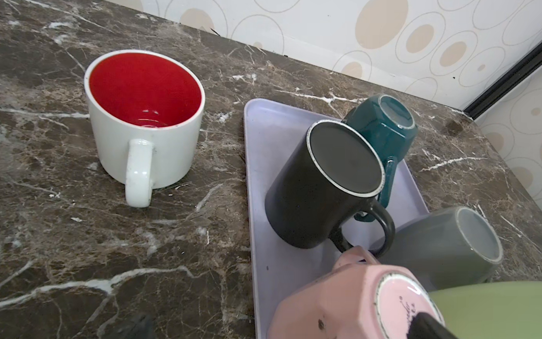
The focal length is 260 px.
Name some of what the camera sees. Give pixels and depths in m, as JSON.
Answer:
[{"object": "pink mug", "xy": [333, 335], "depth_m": 0.137}, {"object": "grey mug", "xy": [442, 246], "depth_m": 0.217}]

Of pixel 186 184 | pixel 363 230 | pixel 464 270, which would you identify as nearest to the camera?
pixel 464 270

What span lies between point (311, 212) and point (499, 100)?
2.533 feet

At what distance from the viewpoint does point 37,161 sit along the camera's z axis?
22.6cm

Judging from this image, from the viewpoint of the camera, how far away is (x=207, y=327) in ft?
0.66

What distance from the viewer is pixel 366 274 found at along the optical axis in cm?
14.5

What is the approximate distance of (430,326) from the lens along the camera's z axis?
8.0 centimetres

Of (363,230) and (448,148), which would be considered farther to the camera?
(448,148)

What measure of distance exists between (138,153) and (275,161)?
169 millimetres

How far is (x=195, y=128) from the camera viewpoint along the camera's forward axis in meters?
0.22

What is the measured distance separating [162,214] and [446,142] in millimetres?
573

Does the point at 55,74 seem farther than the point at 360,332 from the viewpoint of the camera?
Yes

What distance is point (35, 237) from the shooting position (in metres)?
0.19

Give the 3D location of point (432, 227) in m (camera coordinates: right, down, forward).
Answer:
(0.148, 0.050, 0.230)

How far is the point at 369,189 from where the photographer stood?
0.21 metres

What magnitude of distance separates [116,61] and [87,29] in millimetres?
179

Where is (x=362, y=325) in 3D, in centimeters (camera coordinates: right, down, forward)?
(4.7, 7.4, 12.7)

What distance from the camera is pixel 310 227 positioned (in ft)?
0.78
